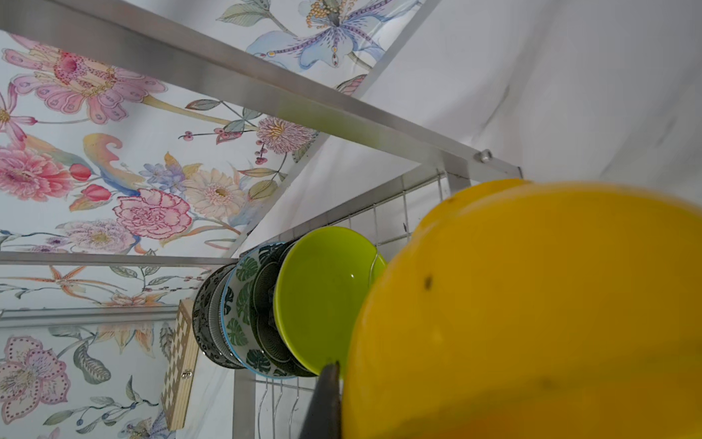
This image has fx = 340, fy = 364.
> Determine whether point <50, 132> is positioned farther from the camera than point <47, 241>. Return a boolean.
False
> depth of point <147, 320>
(Unit: centimeters)
95.6
> Estimate the camera's range to point <61, 233>. (Unit: centimeters)
60.8
> What distance separates point <61, 233> from point <18, 301> (centimeters)?
30.6
> Seen from the camera, which is farther off, point <25, 85> or point <18, 301>?
point <18, 301>
